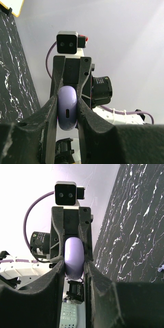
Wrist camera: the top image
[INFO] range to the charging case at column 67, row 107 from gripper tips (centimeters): 1.9
